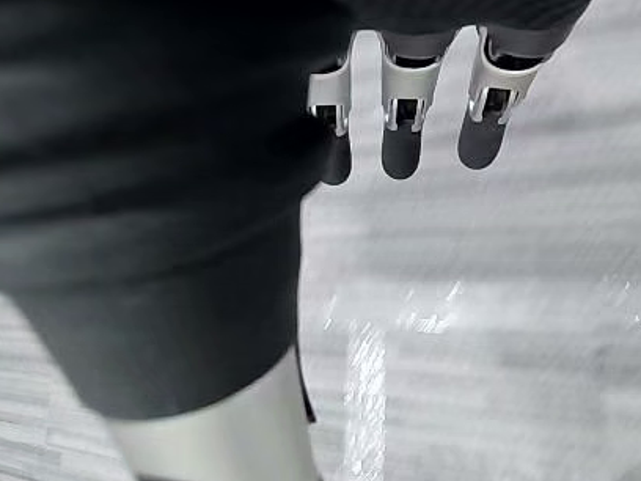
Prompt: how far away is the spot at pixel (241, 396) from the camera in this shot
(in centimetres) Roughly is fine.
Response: Depth: 6 centimetres.

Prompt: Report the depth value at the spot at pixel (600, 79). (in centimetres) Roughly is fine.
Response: 52 centimetres or so.

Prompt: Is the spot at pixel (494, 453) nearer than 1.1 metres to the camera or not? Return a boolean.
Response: true

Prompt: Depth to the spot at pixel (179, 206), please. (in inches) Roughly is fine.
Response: The camera is 2 inches from the spot at pixel (179, 206).

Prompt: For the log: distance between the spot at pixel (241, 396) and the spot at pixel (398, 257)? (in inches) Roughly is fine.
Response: I'd say 22 inches.

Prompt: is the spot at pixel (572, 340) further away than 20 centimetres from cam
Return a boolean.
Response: true

